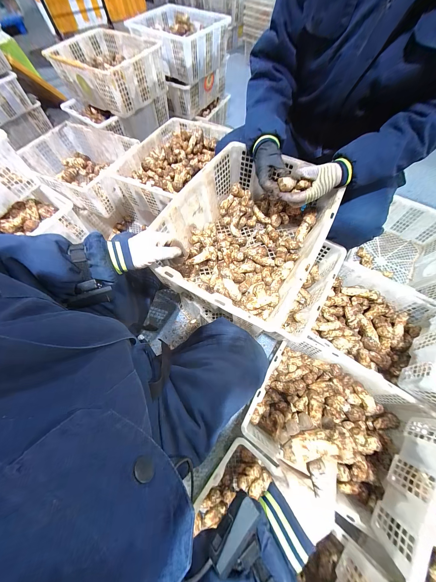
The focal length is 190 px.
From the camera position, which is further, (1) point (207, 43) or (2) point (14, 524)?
(1) point (207, 43)

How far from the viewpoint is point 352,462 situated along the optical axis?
582mm

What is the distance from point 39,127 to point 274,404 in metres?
2.101

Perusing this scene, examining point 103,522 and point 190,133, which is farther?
point 190,133

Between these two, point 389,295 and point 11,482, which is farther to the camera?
point 389,295

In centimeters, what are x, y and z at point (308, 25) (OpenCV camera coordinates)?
(18.4, -54.1, 39.6)

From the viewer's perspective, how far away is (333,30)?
0.390 metres

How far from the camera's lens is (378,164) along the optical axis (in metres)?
0.440

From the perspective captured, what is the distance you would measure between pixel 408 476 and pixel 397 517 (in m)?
0.084

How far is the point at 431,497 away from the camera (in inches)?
15.10

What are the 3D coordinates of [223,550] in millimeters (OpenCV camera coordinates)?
(6, 298, 223)

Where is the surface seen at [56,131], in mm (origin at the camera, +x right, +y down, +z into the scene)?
(-728, -717, 872)

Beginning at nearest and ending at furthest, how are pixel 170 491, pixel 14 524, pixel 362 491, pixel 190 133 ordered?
1. pixel 14 524
2. pixel 170 491
3. pixel 362 491
4. pixel 190 133

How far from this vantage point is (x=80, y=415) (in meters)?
0.132

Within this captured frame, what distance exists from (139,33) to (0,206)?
38.31 inches

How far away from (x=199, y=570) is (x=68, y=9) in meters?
2.728

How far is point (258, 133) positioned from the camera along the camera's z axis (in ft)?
1.569

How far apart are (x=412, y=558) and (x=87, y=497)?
0.633 m

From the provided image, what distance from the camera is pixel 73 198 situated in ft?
2.645

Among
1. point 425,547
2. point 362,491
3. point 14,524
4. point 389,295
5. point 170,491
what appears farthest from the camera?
point 389,295

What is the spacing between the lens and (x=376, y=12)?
34.9 cm

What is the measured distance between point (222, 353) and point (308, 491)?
23.1 centimetres

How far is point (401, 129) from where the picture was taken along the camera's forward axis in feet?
1.341
